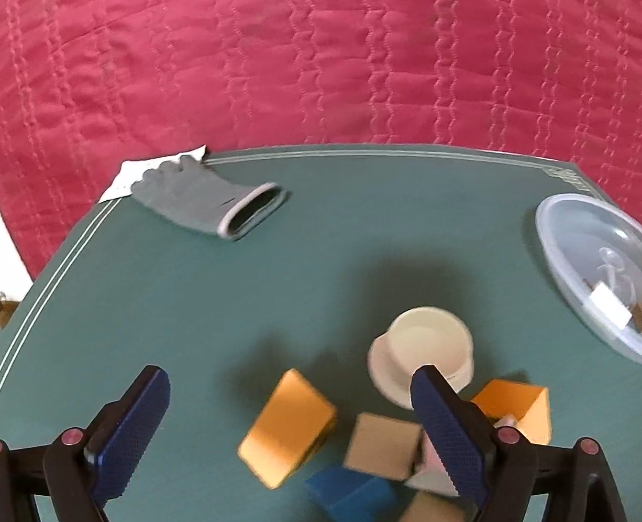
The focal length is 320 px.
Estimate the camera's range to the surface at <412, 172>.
37.4 centimeters

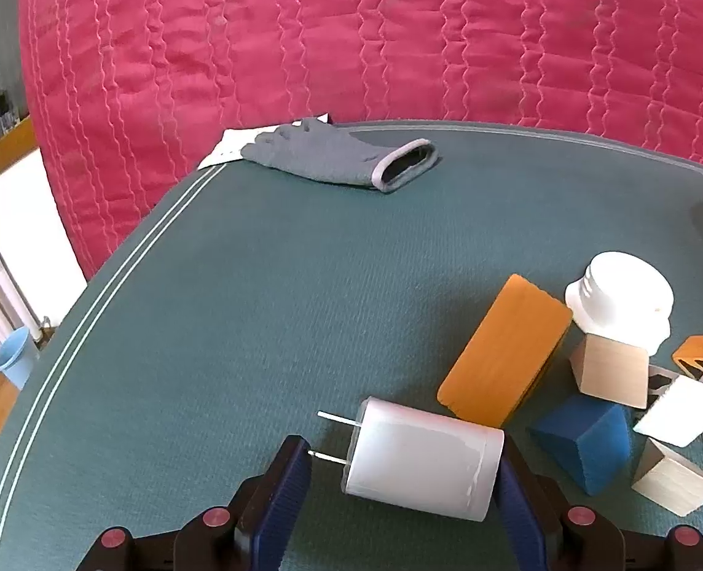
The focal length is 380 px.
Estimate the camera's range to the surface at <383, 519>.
10.8 centimeters

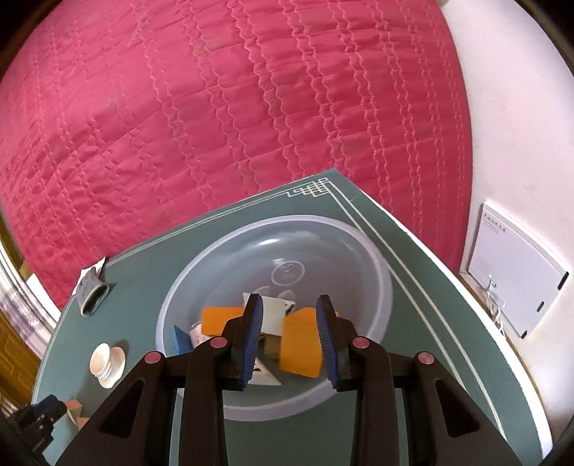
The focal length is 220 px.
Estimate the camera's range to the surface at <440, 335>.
13.1 centimeters

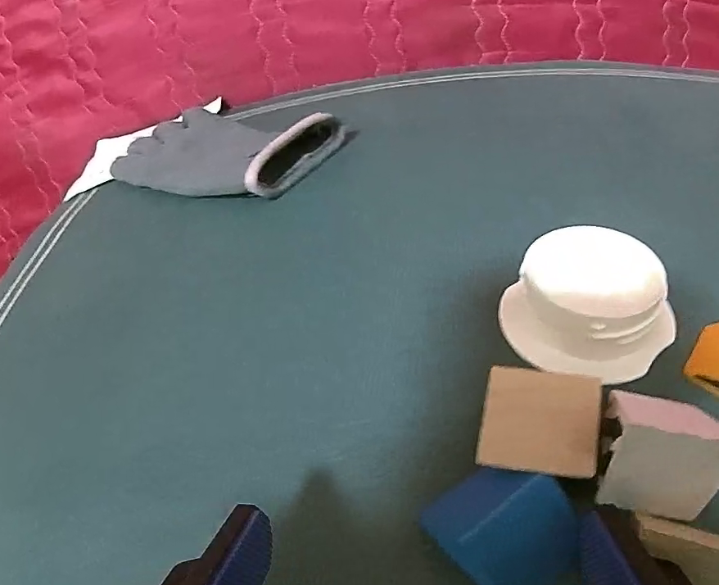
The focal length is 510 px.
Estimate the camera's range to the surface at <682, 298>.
16.5 centimeters

